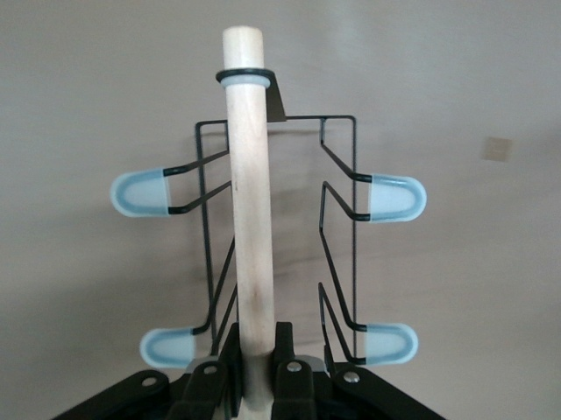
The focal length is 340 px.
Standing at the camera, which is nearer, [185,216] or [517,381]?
[185,216]

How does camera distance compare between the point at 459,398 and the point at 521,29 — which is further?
the point at 459,398

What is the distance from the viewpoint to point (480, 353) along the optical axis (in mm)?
412

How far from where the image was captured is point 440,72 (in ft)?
1.096

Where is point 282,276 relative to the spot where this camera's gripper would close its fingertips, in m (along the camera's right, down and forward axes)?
(0.010, 0.006, 0.206)

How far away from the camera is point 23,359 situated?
0.369 meters

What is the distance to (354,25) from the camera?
31.8 cm

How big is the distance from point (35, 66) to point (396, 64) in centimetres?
33.6

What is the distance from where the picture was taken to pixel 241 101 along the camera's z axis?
0.366 feet

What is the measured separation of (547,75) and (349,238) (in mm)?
260

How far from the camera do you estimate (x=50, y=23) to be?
298mm

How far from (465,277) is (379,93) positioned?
23.0cm

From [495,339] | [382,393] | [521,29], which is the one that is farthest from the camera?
[495,339]

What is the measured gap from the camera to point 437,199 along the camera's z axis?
0.364 meters

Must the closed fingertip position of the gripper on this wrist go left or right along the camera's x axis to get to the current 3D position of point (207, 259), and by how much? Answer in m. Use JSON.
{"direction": "left", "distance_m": 0.070}

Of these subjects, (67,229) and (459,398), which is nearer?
(67,229)

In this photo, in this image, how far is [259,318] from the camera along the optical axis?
0.125m

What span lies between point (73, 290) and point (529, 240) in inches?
19.91

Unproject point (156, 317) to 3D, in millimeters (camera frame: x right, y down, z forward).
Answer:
(-139, 113, 370)

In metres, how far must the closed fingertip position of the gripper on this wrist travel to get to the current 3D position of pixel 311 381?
0.059

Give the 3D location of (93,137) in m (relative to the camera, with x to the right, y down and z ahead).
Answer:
(-0.182, -0.073, 0.323)

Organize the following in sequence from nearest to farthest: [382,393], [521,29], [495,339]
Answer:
[382,393] < [521,29] < [495,339]

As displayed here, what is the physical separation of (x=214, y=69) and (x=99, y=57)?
0.104m

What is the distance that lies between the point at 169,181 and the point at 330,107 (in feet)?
0.573

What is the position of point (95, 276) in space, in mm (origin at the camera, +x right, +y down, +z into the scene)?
(-197, 65, 354)

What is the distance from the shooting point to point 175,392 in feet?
0.365

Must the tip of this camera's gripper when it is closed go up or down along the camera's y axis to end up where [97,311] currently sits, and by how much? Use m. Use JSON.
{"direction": "down", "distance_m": 0.044}
